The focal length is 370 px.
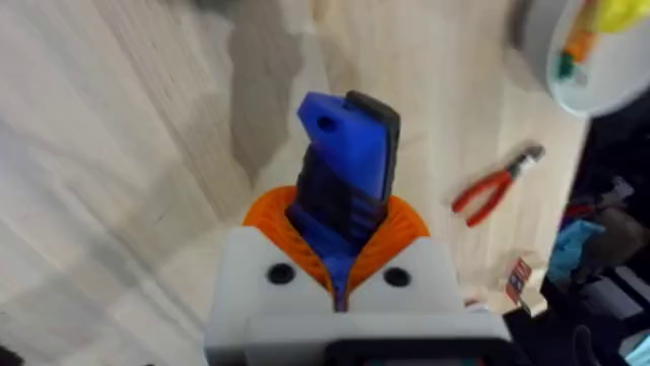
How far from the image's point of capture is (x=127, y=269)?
36.2 centimetres

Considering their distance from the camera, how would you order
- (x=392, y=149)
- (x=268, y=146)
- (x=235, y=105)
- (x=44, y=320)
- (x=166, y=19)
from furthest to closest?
1. (x=44, y=320)
2. (x=268, y=146)
3. (x=235, y=105)
4. (x=166, y=19)
5. (x=392, y=149)

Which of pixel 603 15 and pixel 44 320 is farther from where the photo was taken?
pixel 44 320

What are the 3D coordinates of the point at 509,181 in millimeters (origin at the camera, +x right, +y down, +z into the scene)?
(225, 5, 466)

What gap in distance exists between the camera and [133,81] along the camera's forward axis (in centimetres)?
26.7

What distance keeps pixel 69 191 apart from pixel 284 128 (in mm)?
180

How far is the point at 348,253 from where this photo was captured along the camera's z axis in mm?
170

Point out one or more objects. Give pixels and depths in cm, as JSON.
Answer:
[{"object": "pliers", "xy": [505, 178], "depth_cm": 46.1}, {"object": "screwdriver", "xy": [345, 177], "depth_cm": 16.4}]

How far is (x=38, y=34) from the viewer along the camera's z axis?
0.233m

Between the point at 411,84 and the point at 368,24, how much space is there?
0.075 metres

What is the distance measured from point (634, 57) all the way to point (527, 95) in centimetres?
9.3

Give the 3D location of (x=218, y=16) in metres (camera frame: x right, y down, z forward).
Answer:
(-0.078, -0.113, 0.262)

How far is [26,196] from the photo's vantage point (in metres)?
0.288

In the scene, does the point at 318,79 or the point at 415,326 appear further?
the point at 318,79

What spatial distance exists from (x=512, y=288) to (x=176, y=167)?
0.598 meters

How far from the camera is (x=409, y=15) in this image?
309 mm

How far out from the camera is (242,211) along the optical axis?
0.367 meters

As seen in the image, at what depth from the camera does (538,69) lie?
316mm
